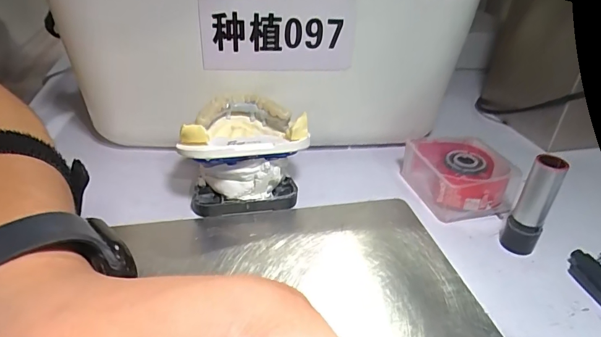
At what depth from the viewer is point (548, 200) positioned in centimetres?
22.5

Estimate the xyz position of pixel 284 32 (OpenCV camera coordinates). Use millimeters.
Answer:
(-10, -87, 262)

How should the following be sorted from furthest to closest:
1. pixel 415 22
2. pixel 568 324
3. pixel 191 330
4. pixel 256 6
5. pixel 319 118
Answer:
1. pixel 319 118
2. pixel 415 22
3. pixel 256 6
4. pixel 568 324
5. pixel 191 330

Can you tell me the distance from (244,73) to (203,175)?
7.8 cm

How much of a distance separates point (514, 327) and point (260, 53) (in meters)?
0.21

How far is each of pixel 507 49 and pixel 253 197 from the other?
31.7 centimetres

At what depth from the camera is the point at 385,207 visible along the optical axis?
0.27 meters

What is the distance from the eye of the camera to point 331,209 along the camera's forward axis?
0.27 meters

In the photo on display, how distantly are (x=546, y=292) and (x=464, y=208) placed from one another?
0.07 m

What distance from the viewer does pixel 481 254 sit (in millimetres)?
240

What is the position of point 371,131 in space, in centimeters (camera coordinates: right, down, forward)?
(5.7, -3.0, 33.1)

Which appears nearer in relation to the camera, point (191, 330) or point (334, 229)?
point (191, 330)

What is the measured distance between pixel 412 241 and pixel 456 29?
0.15 m

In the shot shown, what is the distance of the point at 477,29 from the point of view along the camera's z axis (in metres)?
0.48

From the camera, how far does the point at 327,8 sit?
0.836 feet

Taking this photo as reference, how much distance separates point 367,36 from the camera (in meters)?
0.27

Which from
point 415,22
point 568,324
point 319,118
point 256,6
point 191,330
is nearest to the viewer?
point 191,330

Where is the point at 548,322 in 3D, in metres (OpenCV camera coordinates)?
(0.121, 0.075, 0.201)

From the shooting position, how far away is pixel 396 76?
0.980ft

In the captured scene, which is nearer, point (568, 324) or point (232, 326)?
point (232, 326)

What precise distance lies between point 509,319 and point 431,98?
175 mm

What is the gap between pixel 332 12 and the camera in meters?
0.26
